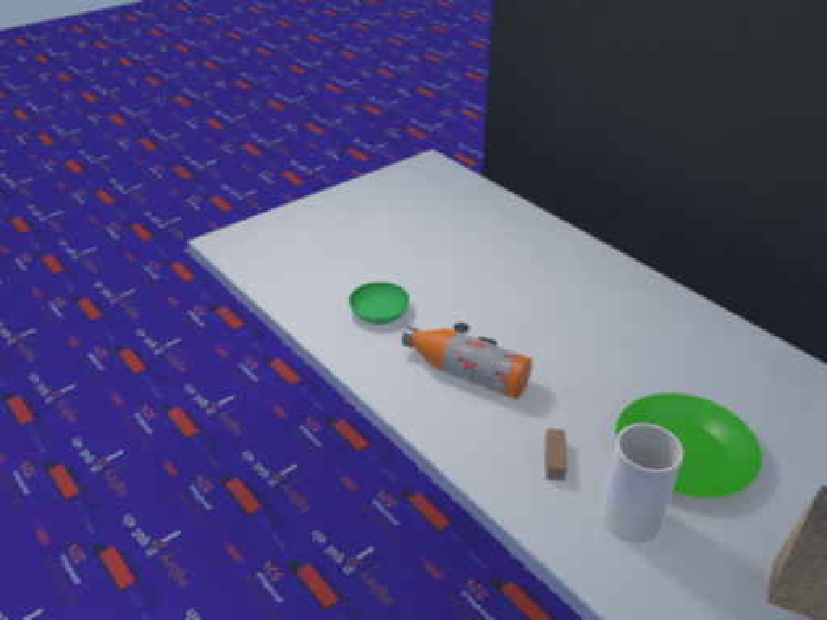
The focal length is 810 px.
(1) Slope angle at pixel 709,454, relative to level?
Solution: 0°
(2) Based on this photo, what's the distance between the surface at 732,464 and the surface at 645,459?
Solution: 5.9 in
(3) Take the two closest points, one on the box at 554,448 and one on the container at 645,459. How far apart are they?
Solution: 2.1 in
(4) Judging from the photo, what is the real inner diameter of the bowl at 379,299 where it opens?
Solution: 3.6 in
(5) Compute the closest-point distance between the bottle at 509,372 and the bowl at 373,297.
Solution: 1.8 in
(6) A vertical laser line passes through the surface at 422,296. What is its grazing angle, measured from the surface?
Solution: 90°
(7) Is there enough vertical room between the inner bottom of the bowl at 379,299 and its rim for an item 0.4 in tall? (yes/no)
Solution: Yes
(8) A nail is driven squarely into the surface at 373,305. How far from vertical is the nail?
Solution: 1°
